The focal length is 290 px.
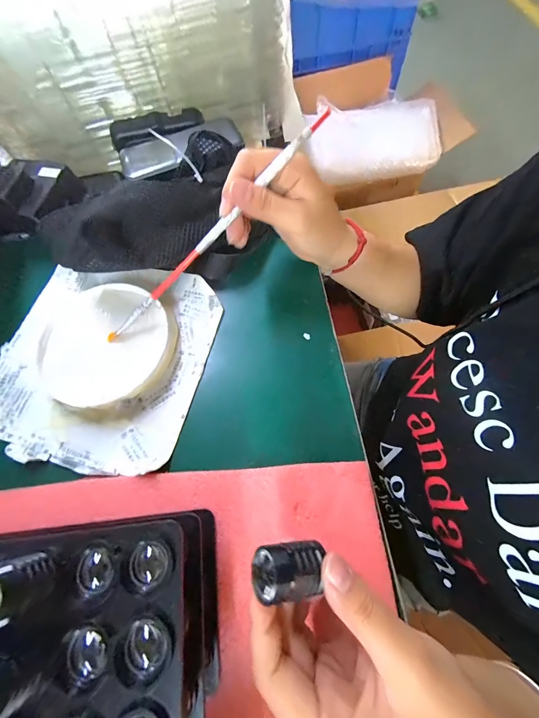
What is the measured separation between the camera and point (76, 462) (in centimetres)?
24.2

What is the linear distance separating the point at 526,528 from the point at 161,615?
0.723ft

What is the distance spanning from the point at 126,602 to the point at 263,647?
6.8 cm

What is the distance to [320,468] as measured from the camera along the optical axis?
22.2 centimetres

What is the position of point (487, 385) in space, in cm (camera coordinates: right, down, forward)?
(16.3, 1.9, 21.9)

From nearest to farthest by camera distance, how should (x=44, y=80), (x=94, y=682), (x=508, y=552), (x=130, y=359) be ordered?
(x=94, y=682) < (x=508, y=552) < (x=130, y=359) < (x=44, y=80)

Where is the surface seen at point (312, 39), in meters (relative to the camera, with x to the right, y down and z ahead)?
(0.133, -0.985, 0.905)

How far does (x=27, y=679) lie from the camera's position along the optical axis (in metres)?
0.124

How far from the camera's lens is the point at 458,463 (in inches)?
9.50

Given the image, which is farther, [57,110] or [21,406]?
[57,110]

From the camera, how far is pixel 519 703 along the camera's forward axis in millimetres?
176

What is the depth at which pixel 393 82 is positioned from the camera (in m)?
1.036

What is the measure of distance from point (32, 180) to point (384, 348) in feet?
2.377

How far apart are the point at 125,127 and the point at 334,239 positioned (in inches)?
10.94

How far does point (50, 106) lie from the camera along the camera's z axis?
0.309 metres

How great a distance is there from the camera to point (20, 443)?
9.85 inches

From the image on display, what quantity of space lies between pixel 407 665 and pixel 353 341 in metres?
0.684

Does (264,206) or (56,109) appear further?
(56,109)

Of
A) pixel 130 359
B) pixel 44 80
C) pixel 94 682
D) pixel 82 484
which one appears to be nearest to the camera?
pixel 94 682

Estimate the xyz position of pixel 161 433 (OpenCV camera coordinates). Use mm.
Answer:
(-91, 63, 248)

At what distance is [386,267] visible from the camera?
0.304 metres

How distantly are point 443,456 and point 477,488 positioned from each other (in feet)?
0.115
